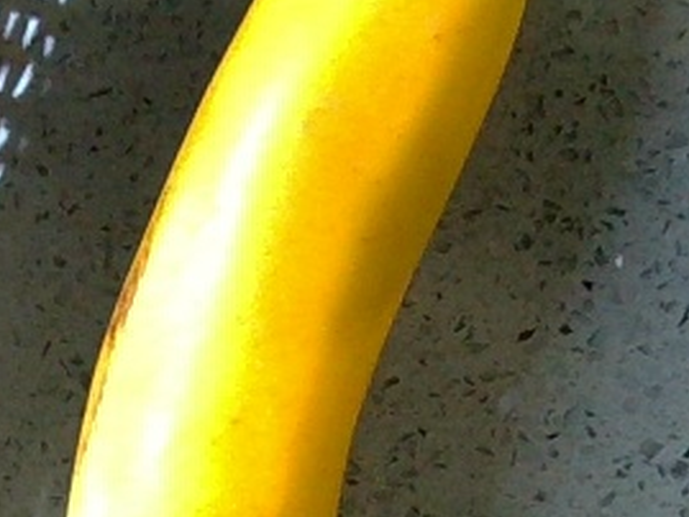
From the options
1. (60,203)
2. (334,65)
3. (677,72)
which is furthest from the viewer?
(60,203)

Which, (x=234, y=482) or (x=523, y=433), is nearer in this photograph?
(x=234, y=482)

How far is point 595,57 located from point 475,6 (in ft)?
0.103

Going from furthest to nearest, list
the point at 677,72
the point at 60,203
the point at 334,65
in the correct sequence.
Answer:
the point at 60,203
the point at 677,72
the point at 334,65

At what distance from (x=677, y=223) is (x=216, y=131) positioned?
71mm

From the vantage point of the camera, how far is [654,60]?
0.158 m

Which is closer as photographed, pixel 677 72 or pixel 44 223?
pixel 677 72

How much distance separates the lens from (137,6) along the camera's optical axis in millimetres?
179

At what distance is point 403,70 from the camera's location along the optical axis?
0.135m

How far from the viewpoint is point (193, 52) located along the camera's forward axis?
0.581 feet

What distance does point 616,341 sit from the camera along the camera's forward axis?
0.523 feet

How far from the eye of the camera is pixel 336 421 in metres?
0.144

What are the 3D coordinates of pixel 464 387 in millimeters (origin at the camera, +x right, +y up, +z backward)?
(19, -20, -164)

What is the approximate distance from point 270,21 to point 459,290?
5.3 centimetres

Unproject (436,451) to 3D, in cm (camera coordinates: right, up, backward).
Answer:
(1.4, -3.1, -16.5)

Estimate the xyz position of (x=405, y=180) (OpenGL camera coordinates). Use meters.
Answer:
(0.008, 0.011, -0.139)

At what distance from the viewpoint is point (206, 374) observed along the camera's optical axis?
0.135 metres

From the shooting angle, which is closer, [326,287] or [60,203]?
[326,287]

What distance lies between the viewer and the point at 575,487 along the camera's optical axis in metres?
0.161

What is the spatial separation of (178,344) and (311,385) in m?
0.019

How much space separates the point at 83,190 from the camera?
18.1 centimetres

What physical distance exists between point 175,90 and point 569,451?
89mm

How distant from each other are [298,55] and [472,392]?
0.062 metres
